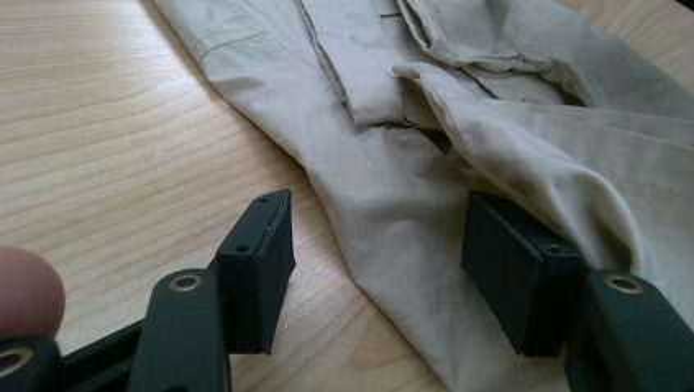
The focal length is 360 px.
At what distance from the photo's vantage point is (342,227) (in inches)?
4.02

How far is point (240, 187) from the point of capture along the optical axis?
0.416ft

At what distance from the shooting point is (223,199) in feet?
0.403

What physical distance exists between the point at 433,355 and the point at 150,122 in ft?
0.414

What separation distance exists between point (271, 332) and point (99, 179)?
85 mm

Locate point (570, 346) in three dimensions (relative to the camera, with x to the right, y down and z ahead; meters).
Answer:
(0.042, 0.029, 0.067)

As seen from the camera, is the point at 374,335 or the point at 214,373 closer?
the point at 214,373

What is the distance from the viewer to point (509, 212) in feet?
0.276

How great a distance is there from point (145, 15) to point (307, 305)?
0.517 ft

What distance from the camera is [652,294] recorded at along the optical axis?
60 millimetres

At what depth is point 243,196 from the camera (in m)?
0.125

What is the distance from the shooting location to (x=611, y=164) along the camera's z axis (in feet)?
0.364

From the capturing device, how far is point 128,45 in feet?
0.507

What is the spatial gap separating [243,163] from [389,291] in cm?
7.3

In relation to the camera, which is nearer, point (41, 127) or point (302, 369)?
point (302, 369)

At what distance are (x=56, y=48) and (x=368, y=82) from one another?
0.128 meters

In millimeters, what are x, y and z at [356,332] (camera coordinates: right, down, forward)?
(3, 41, 107)

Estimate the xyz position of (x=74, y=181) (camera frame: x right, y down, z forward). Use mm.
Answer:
(-88, -5, 115)

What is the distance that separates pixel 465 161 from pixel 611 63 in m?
0.134

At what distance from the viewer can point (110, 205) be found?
11.3cm

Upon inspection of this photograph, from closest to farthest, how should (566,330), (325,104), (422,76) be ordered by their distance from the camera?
(566,330)
(422,76)
(325,104)

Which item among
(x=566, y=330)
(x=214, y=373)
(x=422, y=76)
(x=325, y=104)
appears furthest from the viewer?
(x=325, y=104)

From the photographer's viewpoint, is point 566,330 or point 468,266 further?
point 468,266
